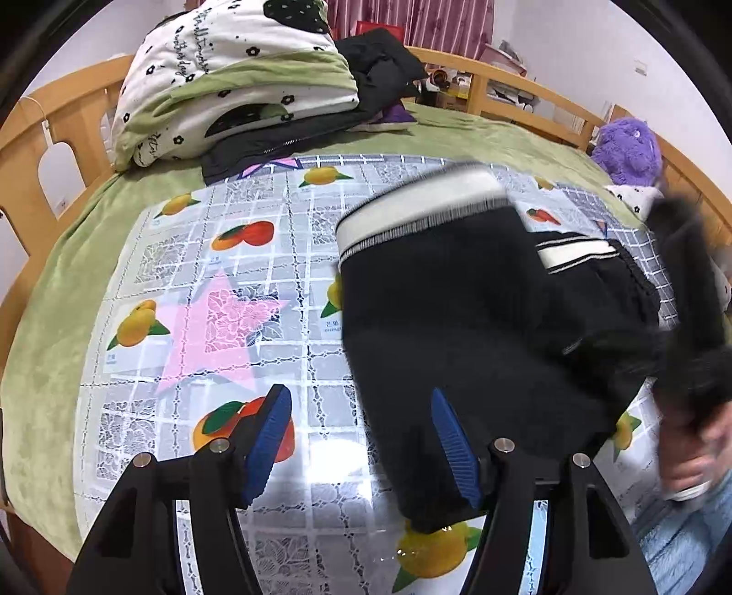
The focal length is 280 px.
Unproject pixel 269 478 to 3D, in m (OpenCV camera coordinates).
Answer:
(-0.064, 0.113, 0.168)

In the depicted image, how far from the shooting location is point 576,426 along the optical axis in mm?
152

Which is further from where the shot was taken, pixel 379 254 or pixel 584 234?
pixel 584 234

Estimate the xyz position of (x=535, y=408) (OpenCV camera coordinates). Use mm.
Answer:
(126, 65, 167)

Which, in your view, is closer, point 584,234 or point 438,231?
point 438,231

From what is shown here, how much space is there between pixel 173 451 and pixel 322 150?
56.0 cm

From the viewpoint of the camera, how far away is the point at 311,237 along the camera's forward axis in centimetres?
32.1

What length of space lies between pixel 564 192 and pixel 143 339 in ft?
2.681

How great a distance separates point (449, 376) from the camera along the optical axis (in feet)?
0.624

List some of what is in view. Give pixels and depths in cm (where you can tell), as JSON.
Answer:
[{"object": "bed", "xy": [68, 293]}, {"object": "fruit-print plastic cover", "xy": [192, 256], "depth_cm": 29.8}, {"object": "black pants", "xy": [457, 329], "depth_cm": 21.4}]

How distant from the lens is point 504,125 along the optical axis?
77.5 centimetres

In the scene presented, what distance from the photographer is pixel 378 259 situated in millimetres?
232

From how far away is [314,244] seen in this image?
0.315m

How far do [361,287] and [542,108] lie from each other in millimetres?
2190

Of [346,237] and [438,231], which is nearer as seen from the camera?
[438,231]

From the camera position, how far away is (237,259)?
298 millimetres

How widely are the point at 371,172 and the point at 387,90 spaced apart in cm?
30.4

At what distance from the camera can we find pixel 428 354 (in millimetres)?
204
